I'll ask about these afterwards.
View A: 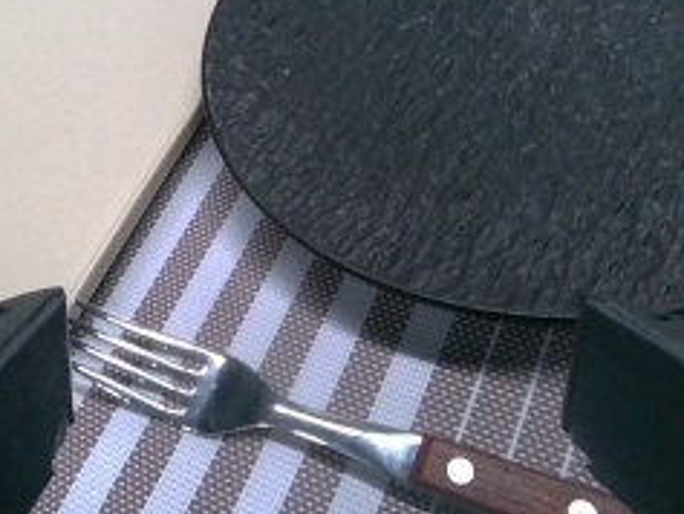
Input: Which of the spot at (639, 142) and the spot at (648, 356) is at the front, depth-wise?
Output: The spot at (648, 356).
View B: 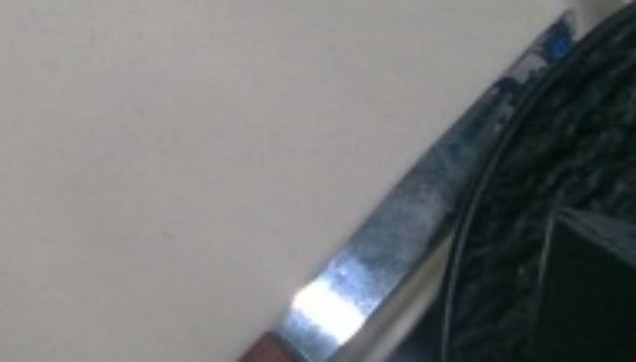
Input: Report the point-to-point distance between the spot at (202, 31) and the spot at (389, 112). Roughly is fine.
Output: 5 cm.
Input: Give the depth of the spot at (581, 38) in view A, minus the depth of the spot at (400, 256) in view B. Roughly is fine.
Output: 6 cm.
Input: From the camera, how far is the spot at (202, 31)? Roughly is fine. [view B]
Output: 18 cm.
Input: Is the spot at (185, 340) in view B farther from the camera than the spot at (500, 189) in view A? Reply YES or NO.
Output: NO.
